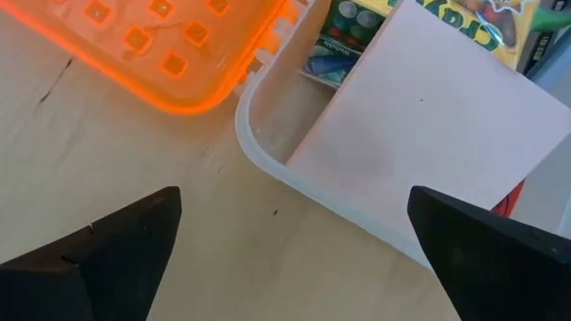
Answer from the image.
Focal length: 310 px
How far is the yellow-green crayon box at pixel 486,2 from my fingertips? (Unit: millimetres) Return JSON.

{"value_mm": 106}

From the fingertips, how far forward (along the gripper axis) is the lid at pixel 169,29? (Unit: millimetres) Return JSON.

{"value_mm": 43}

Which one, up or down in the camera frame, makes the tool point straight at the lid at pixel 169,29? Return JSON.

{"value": "up"}

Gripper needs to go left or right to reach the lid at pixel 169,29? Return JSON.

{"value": "left"}

